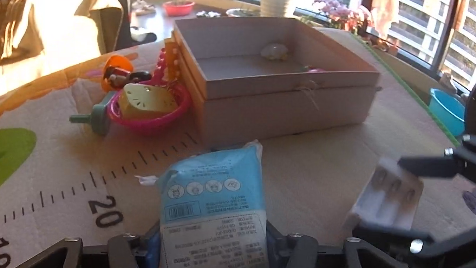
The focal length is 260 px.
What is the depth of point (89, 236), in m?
0.17
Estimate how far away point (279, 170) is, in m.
0.22
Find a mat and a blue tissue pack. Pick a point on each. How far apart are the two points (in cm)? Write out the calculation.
Mat: pixel (35, 195), depth ~ 19.6 cm
Blue tissue pack: pixel (212, 209), depth ~ 11.7 cm
Offset in the image plane ~ 15.8 cm
Depth offset = 19.6 - 11.7 = 7.9 cm
Straight-line distance = sqrt(offset in the image plane**2 + depth offset**2) = sqrt(15.8**2 + 7.9**2) = 17.7 cm
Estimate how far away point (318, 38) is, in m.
0.32
